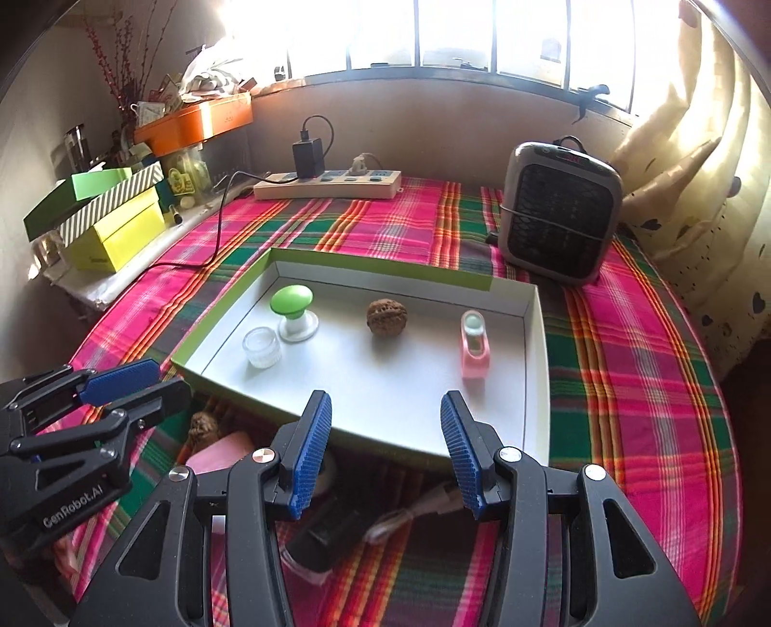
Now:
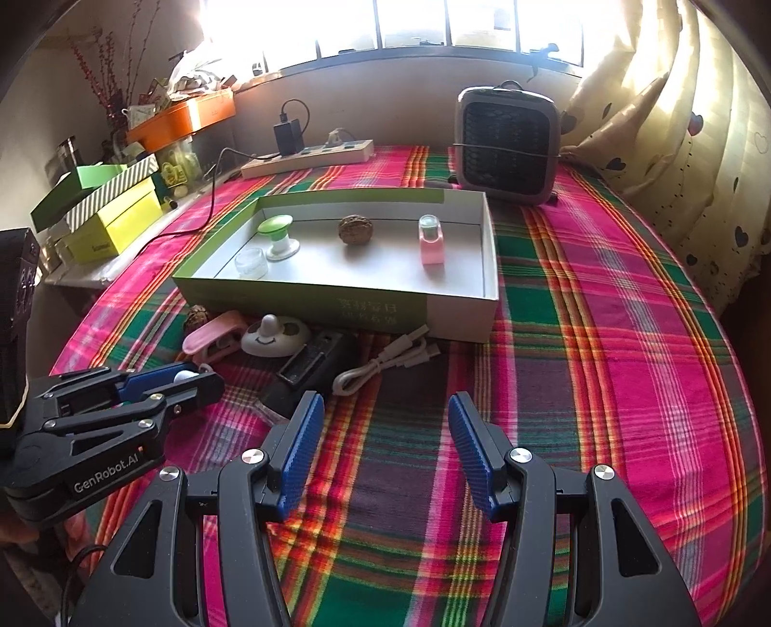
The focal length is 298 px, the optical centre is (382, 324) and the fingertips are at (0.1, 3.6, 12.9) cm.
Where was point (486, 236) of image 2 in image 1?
[535, 346]
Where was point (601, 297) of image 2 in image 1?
[634, 418]
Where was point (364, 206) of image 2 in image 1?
[397, 281]
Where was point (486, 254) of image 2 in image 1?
[533, 370]
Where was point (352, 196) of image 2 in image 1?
[384, 266]
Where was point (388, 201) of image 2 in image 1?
[426, 280]
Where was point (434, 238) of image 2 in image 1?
[480, 352]
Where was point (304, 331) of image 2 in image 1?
[331, 467]
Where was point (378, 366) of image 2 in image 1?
[409, 516]
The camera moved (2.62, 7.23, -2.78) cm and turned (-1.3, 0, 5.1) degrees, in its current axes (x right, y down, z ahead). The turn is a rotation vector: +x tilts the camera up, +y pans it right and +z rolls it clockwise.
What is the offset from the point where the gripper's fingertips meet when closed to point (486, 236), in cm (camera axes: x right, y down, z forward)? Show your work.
In image 1: (535, 346)
Lens distortion: too large to triangulate
Depth ≈ 21.0 cm
Right of the camera ≈ 7.9 cm
Down from the camera ≈ -6.7 cm
Offset = (right, down, depth) - fingertips = (7.9, -6.7, 21.0) - (0.1, 3.6, 12.9) = (7.8, -10.3, 8.1) cm
Between the fingers? no
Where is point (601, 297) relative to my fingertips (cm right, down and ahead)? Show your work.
In image 1: (634, 418)
Lens distortion: too large to triangulate
Depth ≈ 18.8 cm
Right of the camera ≈ 17.3 cm
Down from the camera ≈ -2.1 cm
Offset = (right, down, depth) - fingertips = (17.3, -2.1, 18.8) - (0.1, 3.6, 12.9) = (17.2, -5.7, 5.9) cm
Between the fingers? no
